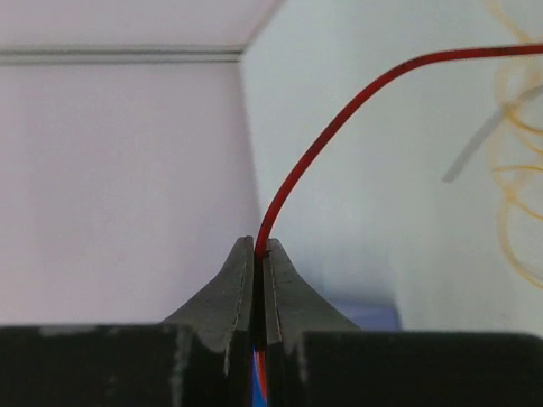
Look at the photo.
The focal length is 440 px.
Operator: In this image, which is closer: point <74, 261> or point <392, 144>?
Robot: Point <392, 144>
Operator: Find the distance between point <194, 247> and the camera. Measure in cm. Don't use digits.
Robot: Ninety-one centimetres
Operator: From the camera, how far is point <320, 116>? Measure in cm. Don't use digits.
Robot: Sixty-three centimetres
Operator: In terms of depth, which comes first from the camera: point <525, 199> or point <404, 196>?
Robot: Point <525, 199>
Operator: Can you tell if point <227, 136> is more than 60 centimetres away from the camera? True or false?
Robot: True
